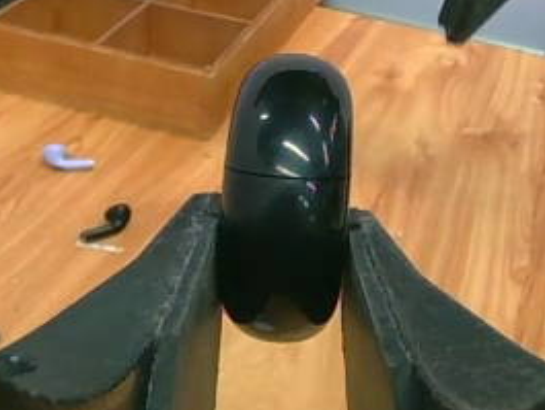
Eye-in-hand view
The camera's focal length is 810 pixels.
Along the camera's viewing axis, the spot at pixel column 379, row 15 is 81cm out.
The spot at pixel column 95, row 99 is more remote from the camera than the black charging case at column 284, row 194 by 43cm.
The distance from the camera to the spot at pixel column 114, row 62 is 53cm.
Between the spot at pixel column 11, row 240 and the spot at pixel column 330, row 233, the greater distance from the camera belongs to the spot at pixel column 11, row 240.
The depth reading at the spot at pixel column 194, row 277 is 11cm.
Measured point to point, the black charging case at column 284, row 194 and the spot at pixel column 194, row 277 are 2cm apart.
